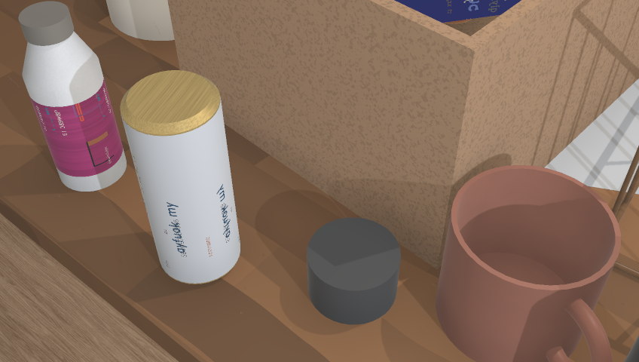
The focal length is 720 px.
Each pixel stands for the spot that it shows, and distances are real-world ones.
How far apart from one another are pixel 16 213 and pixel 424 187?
0.29m

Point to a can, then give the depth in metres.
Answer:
(184, 173), 0.386 metres

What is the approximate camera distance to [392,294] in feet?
1.43

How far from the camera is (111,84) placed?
0.61 meters

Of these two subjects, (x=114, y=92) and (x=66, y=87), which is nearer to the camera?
(x=66, y=87)

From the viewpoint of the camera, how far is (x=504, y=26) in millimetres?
360

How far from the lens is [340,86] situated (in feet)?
1.43

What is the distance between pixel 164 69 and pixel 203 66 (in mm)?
88

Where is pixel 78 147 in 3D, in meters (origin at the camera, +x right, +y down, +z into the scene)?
(-0.163, -0.023, 0.489)

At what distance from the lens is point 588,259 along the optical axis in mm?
420

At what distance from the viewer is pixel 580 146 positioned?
54.7 cm

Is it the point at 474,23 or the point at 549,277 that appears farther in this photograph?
the point at 474,23

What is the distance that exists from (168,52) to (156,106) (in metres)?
0.28

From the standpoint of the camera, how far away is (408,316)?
1.448ft

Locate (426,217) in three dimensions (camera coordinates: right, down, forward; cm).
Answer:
(6.6, 2.3, 44.5)

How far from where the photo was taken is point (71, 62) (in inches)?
17.80

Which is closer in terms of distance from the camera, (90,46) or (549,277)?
(549,277)

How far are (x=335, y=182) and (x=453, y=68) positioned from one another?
159 mm
